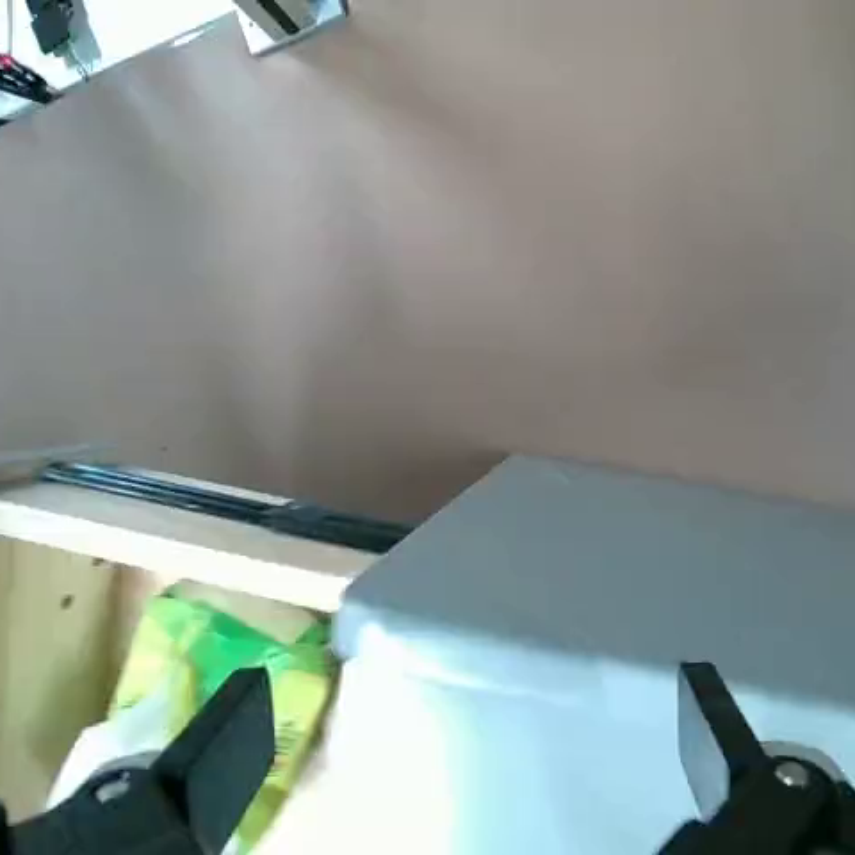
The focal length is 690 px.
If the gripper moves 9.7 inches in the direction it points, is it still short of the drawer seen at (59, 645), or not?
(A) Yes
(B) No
B
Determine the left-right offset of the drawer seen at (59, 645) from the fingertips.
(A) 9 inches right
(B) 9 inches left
B
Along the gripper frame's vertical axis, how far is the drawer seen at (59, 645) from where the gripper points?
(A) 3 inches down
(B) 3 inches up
A
